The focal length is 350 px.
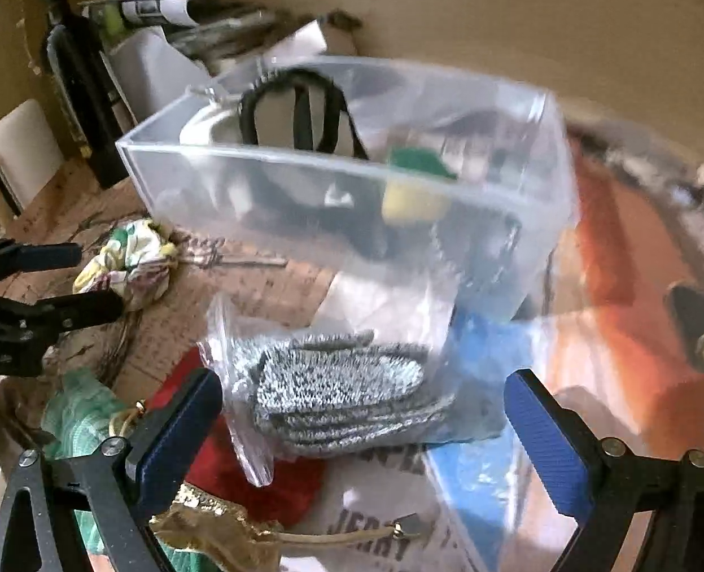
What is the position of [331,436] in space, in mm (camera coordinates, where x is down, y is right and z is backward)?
(49, -7, -105)

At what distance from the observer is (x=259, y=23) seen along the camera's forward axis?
0.27 m

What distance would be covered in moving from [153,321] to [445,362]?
160 mm

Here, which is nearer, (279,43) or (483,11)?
(483,11)

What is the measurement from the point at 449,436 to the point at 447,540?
0.04m

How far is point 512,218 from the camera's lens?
116 mm

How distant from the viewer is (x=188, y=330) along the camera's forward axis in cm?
17.3

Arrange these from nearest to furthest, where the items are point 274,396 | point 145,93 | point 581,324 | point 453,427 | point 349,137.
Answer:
point 274,396
point 453,427
point 581,324
point 349,137
point 145,93

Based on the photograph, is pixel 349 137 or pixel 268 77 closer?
pixel 268 77

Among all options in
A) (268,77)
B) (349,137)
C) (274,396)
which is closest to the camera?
(274,396)

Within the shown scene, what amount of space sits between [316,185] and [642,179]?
0.34 meters

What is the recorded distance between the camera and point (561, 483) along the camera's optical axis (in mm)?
63

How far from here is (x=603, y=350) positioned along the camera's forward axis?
0.457 feet

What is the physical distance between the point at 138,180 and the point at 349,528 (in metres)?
0.23

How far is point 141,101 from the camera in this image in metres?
0.28

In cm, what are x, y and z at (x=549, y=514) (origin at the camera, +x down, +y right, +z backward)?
(8.4, 7.1, -9.1)

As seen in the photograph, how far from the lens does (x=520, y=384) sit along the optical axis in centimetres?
9.7

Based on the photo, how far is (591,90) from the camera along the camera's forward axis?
9.43 inches

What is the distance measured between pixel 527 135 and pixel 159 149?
259 mm

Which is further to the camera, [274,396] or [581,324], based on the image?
[581,324]

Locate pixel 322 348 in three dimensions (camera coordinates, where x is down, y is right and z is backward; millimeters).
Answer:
(22, -10, -120)

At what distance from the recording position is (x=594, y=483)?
0.05 metres

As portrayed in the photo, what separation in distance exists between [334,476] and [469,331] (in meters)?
0.09
